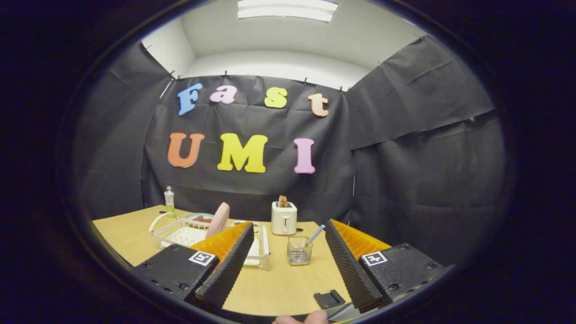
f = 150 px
The rack at <180, 234> — depth?
0.400 metres
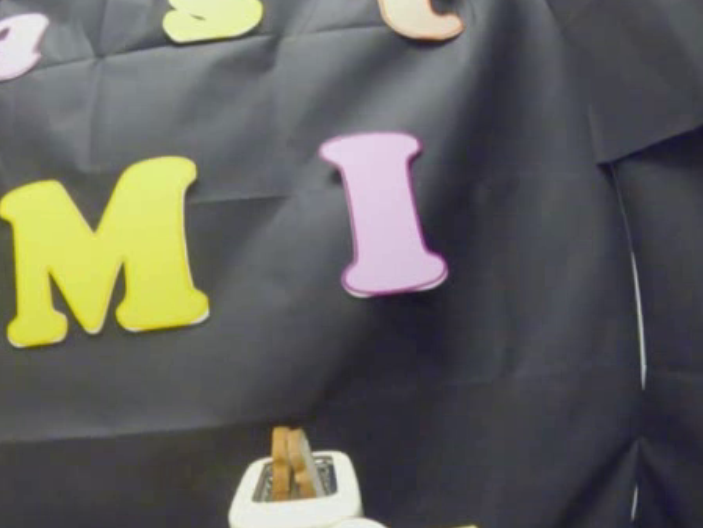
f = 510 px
The white toaster at <293, 513> — depth?
0.378 metres
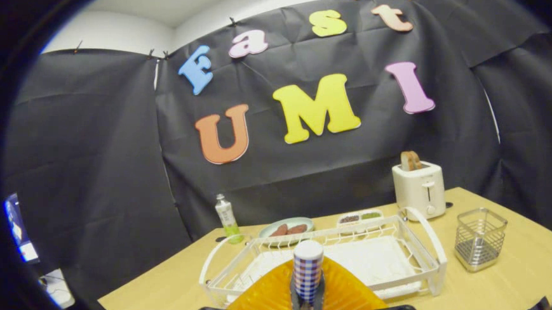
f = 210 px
The spoon at <309, 264> — depth?
0.081 metres
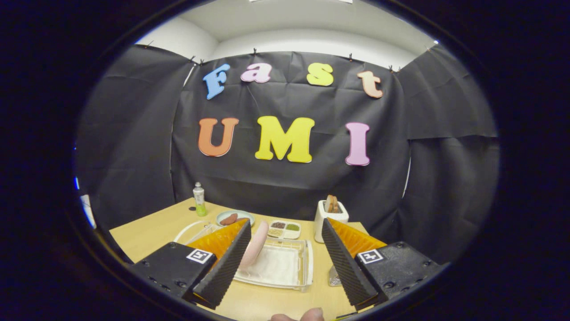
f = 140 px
The point at <314, 259> — depth?
0.408 metres
